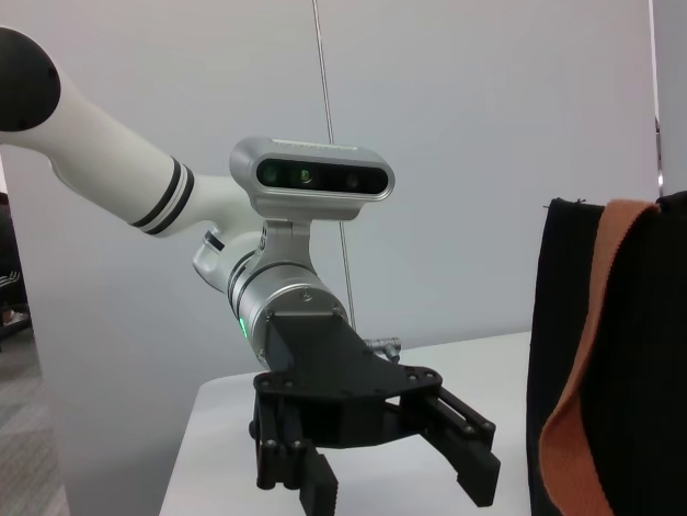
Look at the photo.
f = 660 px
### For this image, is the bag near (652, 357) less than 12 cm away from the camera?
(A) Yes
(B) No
B

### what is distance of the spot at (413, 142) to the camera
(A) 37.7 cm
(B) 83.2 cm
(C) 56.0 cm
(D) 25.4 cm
B

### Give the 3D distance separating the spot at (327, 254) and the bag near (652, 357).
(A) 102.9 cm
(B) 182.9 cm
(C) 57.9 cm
C

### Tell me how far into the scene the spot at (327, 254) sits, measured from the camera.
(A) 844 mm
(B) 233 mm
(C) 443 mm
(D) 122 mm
A

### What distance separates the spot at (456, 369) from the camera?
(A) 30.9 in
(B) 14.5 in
A

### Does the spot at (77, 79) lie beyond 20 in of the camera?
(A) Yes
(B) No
A

